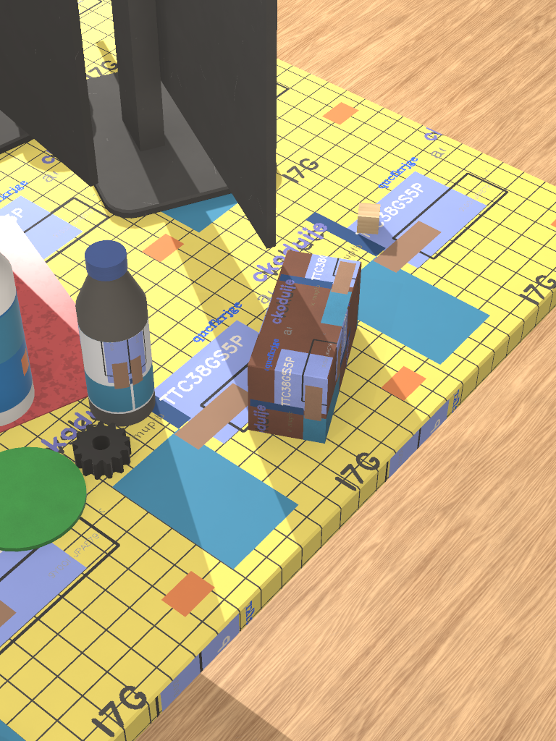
Between the box seen at (303, 346) and the cube seen at (368, 218), the one closer to the camera is the box.
The estimated depth of the gear seen at (102, 450) from the camera is 102.6 cm.
Measured from the camera, the spot at pixel (263, 260) is 120.3 cm away.
The Euclidean distance from the box seen at (303, 346) to the cube seen at (368, 218) measures 23.4 cm.
The camera is separated from the spot at pixel (144, 190) by 125.5 cm.
